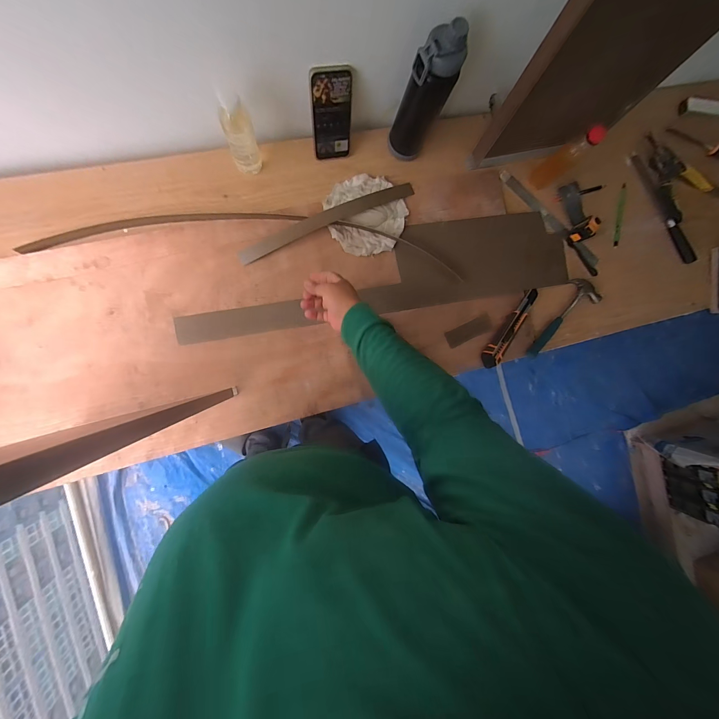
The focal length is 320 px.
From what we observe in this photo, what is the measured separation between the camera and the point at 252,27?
642 millimetres

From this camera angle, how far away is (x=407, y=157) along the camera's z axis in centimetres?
73.7

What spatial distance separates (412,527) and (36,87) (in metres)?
1.081

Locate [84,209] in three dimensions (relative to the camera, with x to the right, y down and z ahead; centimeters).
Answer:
(-54.3, -29.5, 63.0)

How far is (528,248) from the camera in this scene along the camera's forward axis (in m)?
0.781

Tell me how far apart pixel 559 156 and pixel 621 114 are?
5.42 inches

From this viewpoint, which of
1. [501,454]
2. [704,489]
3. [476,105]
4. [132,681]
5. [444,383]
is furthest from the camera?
[704,489]

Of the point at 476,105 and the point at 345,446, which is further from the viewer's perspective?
the point at 476,105

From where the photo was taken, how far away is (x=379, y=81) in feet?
2.128

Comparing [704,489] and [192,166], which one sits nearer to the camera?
[192,166]

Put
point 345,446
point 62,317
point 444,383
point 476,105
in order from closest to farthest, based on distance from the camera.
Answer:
point 444,383, point 345,446, point 62,317, point 476,105

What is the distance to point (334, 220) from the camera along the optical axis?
2.265 ft

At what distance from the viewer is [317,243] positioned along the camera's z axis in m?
0.693

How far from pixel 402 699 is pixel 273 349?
2.006ft

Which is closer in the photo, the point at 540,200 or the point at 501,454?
the point at 501,454

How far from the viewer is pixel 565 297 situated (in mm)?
780

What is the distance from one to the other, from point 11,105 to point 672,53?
1.290m

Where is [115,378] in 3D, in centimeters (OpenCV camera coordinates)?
(-49.1, 3.7, 64.3)

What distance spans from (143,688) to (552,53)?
83.9 centimetres

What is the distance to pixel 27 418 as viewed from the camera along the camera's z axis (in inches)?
24.45

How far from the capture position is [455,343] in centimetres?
74.0

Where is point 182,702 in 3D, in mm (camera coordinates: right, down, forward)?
(-95, 183, 171)

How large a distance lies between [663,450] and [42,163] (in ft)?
7.078
